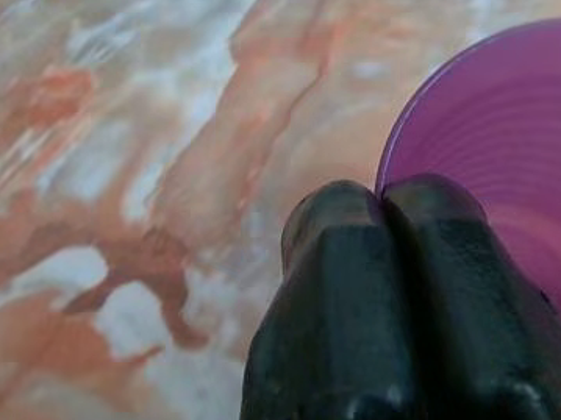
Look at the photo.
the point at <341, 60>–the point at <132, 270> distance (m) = 0.124
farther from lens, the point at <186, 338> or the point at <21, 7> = point at <21, 7>
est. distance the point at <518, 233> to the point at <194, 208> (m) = 0.123
